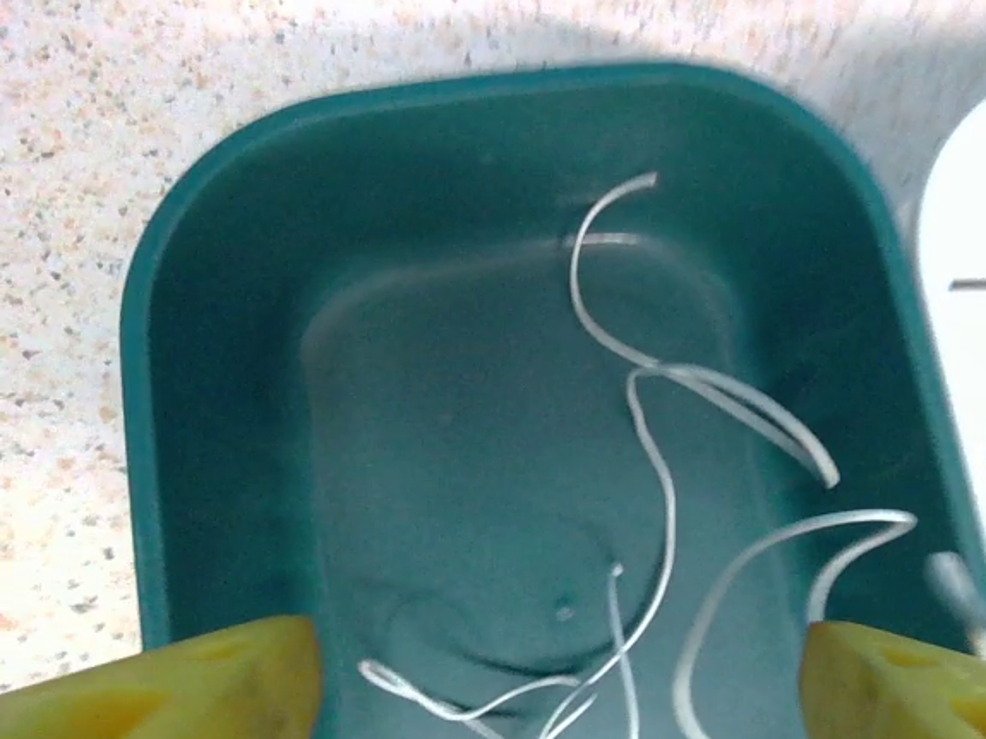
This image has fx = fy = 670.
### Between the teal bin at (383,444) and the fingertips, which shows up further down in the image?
In the image, the fingertips appear further down.

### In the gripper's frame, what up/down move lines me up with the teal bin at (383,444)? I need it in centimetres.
Shift 2.2 cm down.

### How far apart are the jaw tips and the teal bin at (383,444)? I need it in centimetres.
I estimate 11.1 cm.

